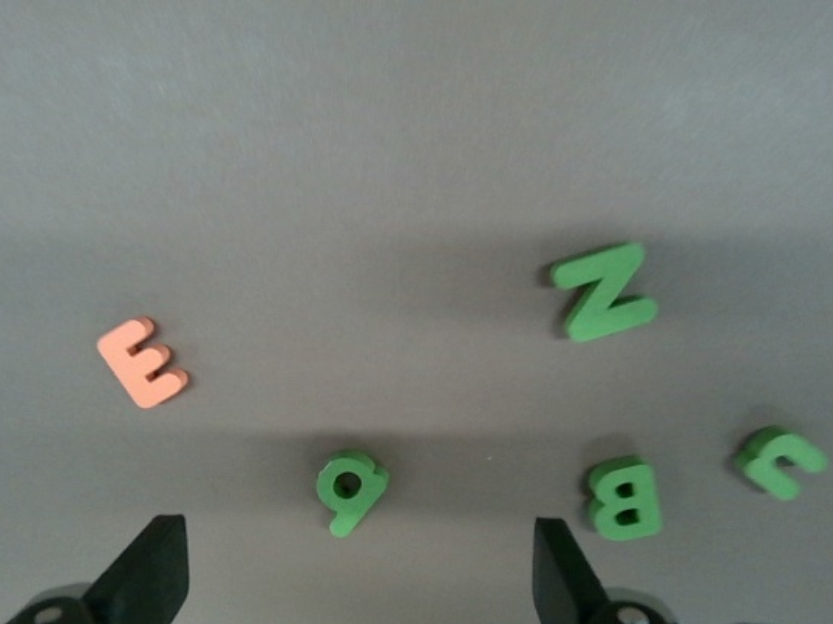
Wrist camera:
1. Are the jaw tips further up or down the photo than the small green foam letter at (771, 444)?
The jaw tips are further down in the photo.
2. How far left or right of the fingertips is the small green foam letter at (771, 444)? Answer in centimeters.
Something like 15.2 cm to the right.
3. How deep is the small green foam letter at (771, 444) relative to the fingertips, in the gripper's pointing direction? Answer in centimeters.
6.2 cm in the pointing direction.
